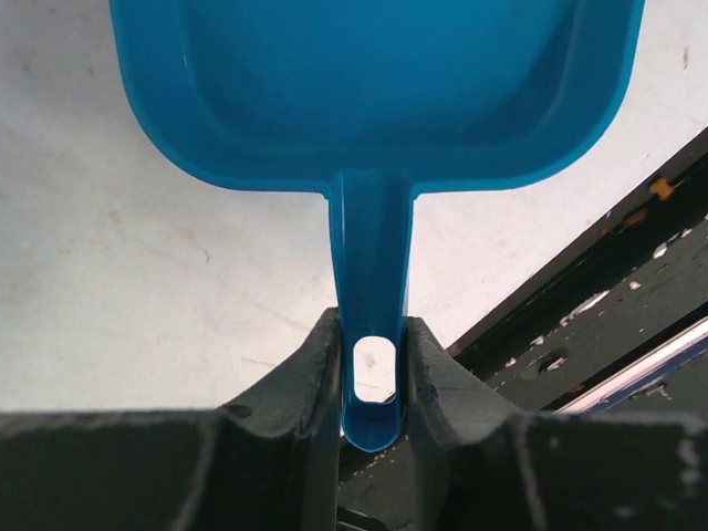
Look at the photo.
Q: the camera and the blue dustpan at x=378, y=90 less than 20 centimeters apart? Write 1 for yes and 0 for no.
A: 1
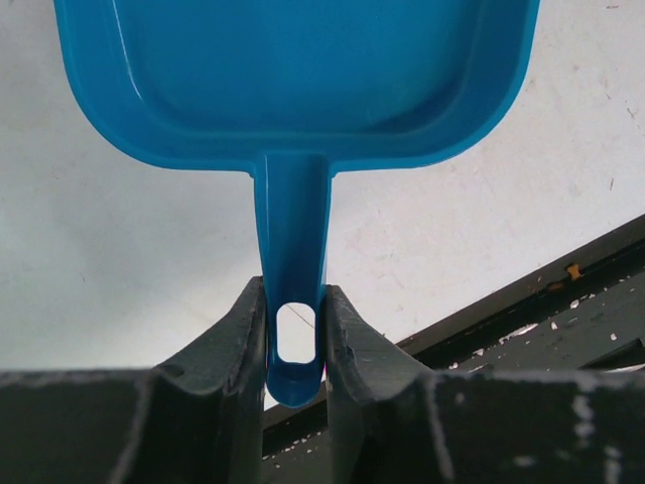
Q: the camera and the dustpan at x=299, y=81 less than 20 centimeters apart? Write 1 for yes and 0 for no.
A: 1
